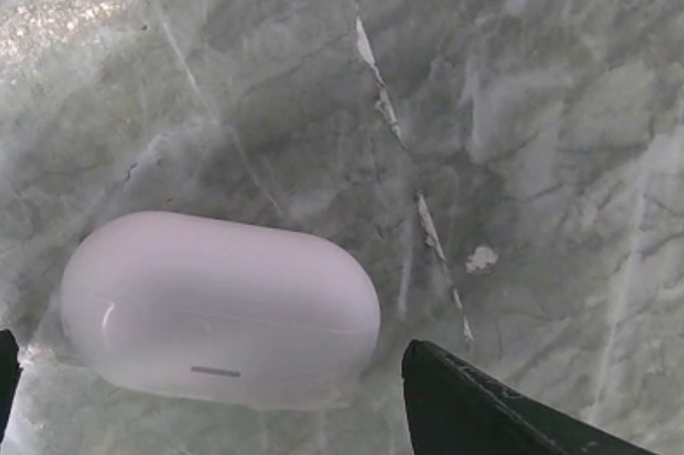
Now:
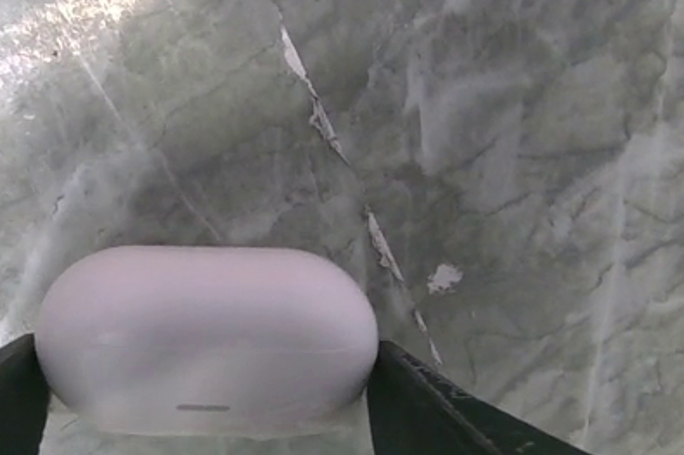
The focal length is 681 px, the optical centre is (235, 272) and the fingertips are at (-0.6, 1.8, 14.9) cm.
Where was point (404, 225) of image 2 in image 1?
[450, 208]
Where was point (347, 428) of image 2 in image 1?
[378, 401]
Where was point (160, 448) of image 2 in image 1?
[202, 416]
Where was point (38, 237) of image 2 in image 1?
[108, 204]
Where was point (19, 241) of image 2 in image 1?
[89, 206]
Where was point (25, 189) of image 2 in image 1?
[100, 156]
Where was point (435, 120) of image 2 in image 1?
[486, 112]
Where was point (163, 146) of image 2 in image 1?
[237, 121]
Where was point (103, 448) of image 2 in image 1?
[147, 415]
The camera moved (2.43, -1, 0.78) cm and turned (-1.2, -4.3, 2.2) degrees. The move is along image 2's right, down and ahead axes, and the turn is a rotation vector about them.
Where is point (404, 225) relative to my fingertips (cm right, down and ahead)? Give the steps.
In image 1: (450, 208)
Lens distortion: small
Without the rotation = (450, 208) rotated by (1.2, 4.3, -2.2) degrees = (505, 182)
Parallax in x = 505 - 404 = 101 px
Pixels from centre = 505 - 235 = 270 px
Depth = (focal length * move right - pixels from centre * move ahead) / parallax = (681 * 2.43 - 270 * 0.78) / 101 = (1654.83 - 210.6) / 101 = 1444.23 / 101 = 14.3 cm
Right of the camera = (x - centre x) * depth / focal length = (404 - 235) * 14.3 / 681 = 3.5 cm
Down from the camera = (y - centre y) * depth / focal length = (225 - 272) * 14.3 / 681 = -1.0 cm
Offset = (right, down, depth) - fingertips = (3.5, -1.0, 14.3) - (-0.6, 1.8, 14.9) = (4.1, -2.8, -0.6) cm
Would the fingertips close on that exact spot? no
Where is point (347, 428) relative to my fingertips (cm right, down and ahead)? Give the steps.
In image 1: (378, 401)
Lens distortion: small
Without the rotation = (378, 401) rotated by (1.2, 4.3, -2.2) degrees = (436, 382)
Parallax in x = 436 - 347 = 89 px
Pixels from centre = 436 - 235 = 201 px
Depth = (focal length * move right - pixels from centre * move ahead) / parallax = (681 * 2.43 - 201 * 0.78) / 89 = (1654.83 - 156.78) / 89 = 1498.05 / 89 = 16.8 cm
Right of the camera = (x - centre x) * depth / focal length = (347 - 235) * 16.8 / 681 = 2.8 cm
Down from the camera = (y - centre y) * depth / focal length = (428 - 272) * 16.8 / 681 = 3.8 cm
Offset = (right, down, depth) - fingertips = (2.8, 3.8, 16.8) - (-0.6, 1.8, 14.9) = (3.4, 2.0, 1.9) cm
Would the fingertips close on that exact spot? no
